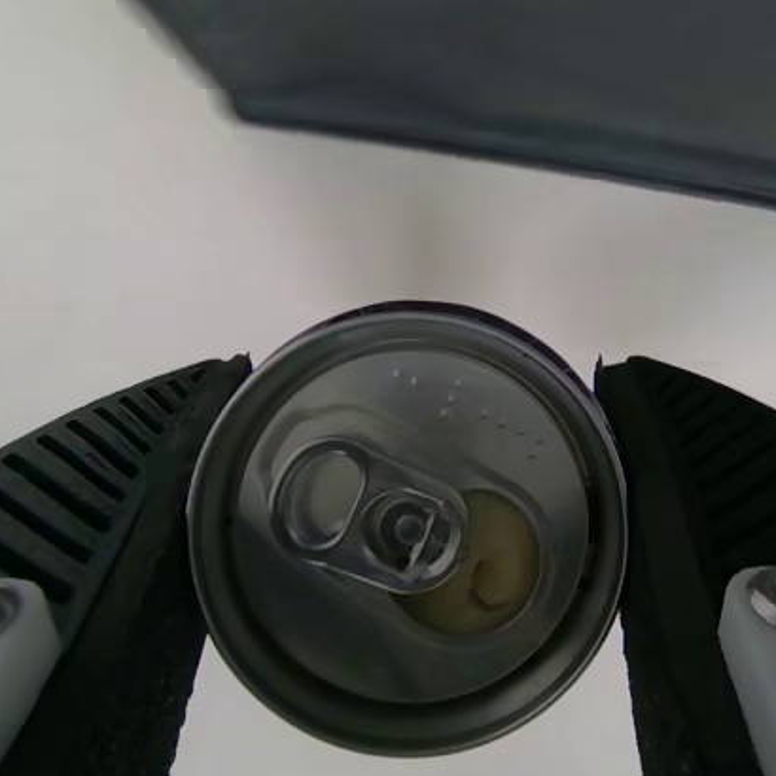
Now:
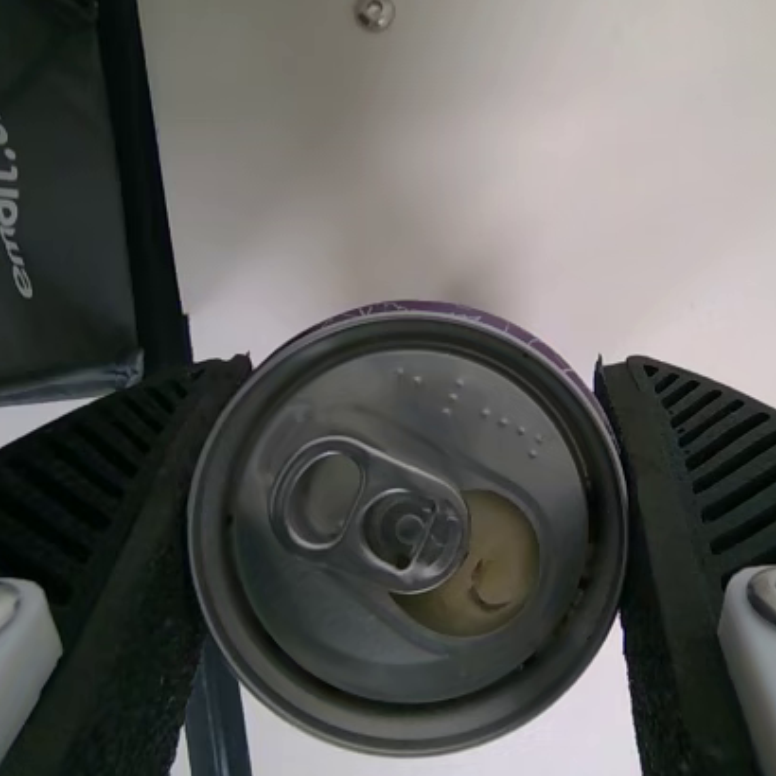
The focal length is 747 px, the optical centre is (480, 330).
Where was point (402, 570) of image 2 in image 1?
moved
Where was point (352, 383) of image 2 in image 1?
moved
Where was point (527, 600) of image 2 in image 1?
moved
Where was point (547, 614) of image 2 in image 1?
moved
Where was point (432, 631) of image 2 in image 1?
moved
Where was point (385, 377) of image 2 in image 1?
moved
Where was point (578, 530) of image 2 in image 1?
moved
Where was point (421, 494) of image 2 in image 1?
moved
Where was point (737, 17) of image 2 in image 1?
out of view
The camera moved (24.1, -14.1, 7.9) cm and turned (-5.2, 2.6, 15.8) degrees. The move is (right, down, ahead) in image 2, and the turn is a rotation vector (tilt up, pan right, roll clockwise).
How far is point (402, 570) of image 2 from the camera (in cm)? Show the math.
Same point in image 1: it moved, so can't triangulate
Depth ≈ 9.0 cm
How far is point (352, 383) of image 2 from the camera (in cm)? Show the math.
Same point in image 1: it moved, so can't triangulate
Depth ≈ 9.7 cm
